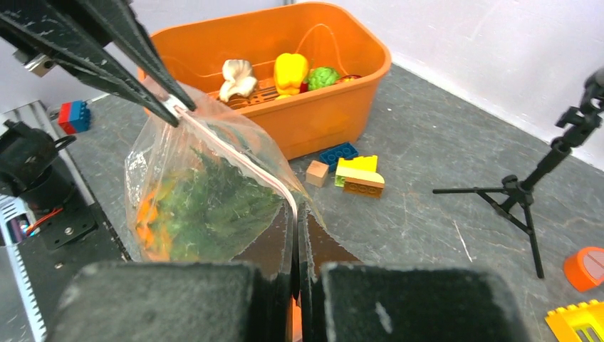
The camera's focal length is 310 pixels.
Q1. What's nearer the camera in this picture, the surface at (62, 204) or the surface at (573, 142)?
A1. The surface at (573, 142)

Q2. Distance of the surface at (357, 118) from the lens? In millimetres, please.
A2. About 518 millimetres

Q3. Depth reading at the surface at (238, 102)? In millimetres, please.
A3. About 630 millimetres

